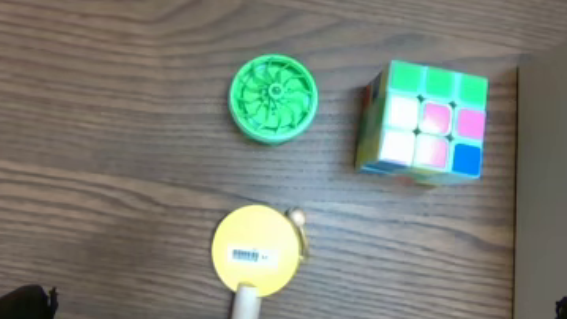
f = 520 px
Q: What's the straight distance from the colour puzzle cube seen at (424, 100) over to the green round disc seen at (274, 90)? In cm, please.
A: 8.5 centimeters or so.
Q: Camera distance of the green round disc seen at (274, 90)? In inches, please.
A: Its depth is about 11.7 inches.
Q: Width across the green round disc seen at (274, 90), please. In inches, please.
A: 2.0 inches or so.
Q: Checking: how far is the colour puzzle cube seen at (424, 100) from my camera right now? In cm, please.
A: Approximately 27.3 centimeters.
